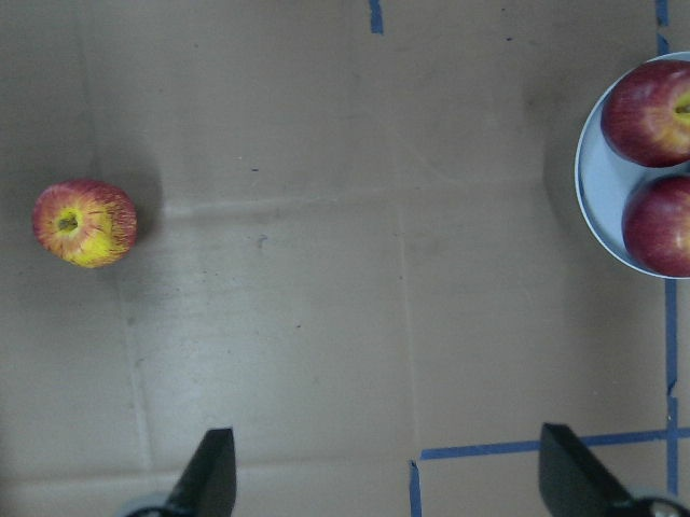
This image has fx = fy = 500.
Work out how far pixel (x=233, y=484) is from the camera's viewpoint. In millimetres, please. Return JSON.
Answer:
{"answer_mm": 146}
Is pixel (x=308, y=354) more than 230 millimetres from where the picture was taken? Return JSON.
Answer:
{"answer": true}
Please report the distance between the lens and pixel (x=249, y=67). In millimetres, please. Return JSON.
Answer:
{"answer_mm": 418}
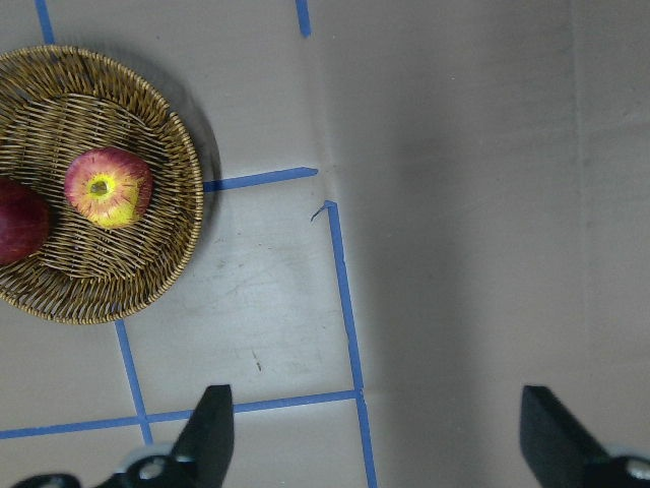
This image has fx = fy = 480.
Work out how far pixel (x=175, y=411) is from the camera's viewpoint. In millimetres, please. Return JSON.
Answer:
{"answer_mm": 513}
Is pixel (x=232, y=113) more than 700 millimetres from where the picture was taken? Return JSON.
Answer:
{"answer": false}
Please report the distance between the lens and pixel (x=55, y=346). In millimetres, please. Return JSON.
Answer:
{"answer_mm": 498}
